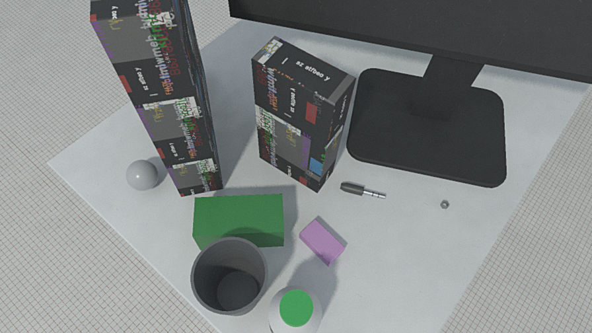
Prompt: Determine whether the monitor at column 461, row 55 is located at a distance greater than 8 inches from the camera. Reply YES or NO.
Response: YES.

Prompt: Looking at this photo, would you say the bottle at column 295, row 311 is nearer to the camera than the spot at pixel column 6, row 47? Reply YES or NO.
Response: YES.

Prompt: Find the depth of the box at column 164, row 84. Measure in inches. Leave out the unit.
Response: 13.0

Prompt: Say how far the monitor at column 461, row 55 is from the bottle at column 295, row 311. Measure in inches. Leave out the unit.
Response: 13.2

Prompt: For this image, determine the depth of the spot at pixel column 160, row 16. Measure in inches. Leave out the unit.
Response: 10.7

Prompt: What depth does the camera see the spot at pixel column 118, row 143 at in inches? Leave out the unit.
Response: 21.5

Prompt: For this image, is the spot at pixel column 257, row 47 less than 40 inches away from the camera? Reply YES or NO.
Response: YES.

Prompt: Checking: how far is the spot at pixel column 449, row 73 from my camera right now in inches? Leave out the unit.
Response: 19.4

